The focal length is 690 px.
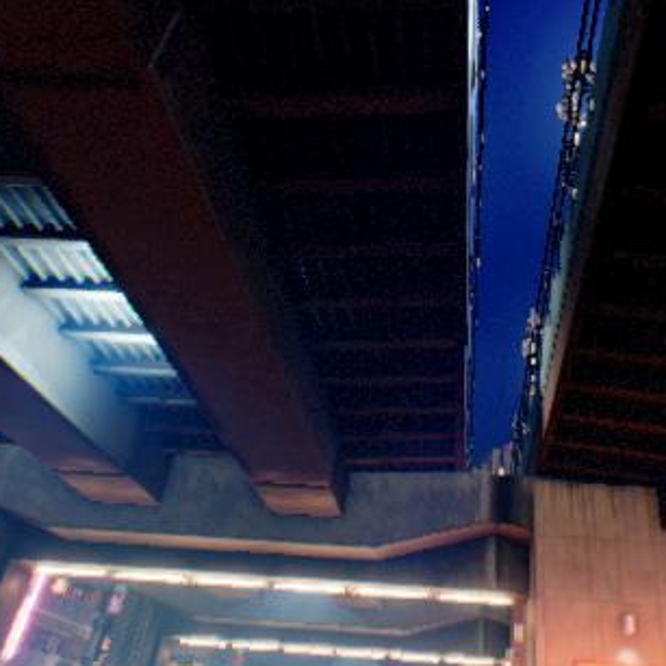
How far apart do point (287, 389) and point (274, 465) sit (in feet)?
15.6

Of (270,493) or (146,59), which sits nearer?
(146,59)

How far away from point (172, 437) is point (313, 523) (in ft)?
16.3

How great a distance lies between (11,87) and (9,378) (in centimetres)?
906

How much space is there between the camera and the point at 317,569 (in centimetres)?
2278

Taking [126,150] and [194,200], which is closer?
[126,150]

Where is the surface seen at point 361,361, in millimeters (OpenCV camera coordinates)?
(761, 553, 17114)

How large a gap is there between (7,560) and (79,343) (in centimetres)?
1002

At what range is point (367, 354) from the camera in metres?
16.8

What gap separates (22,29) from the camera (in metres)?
7.47

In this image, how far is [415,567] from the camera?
2229cm

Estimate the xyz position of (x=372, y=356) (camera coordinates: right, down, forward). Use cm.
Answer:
(100, 45, 1688)

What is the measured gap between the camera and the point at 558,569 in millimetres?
19810

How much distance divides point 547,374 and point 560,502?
4.43 m

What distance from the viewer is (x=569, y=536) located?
20.1 metres

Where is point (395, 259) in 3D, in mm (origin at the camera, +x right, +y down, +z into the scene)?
(1217, -1435, 13126)

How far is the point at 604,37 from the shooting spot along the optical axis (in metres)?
10.00

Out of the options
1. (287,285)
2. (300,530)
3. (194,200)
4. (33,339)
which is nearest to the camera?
(194,200)

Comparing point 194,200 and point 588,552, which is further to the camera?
point 588,552

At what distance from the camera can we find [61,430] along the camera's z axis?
61.1 ft

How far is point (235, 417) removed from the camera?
54.0 ft

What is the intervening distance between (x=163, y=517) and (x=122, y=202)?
14.7 meters

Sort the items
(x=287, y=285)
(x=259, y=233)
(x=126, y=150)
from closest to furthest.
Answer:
1. (x=126, y=150)
2. (x=259, y=233)
3. (x=287, y=285)
